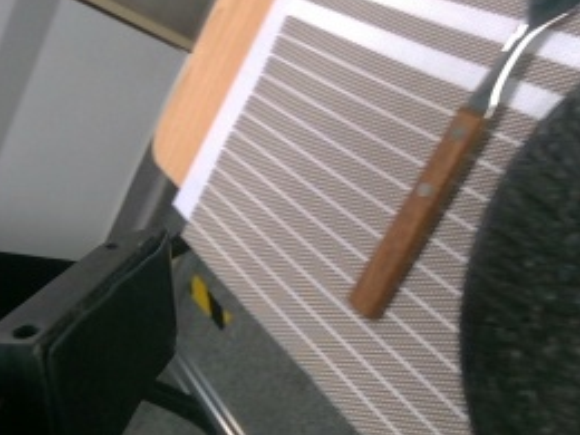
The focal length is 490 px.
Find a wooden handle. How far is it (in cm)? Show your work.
Location: (411, 226)
Opposite edges: (361, 311), (479, 113)
Size in the image = sqrt((479 - 361)**2 + (311 - 113)**2) = 230 px
Physical size ~ 9.7 cm
Depth = focal length * physical size / size in the image = 490 * 9.7 / 230 = 20.7 cm
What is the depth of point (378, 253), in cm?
21.2
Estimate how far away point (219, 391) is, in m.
1.20
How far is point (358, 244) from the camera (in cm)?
23.1
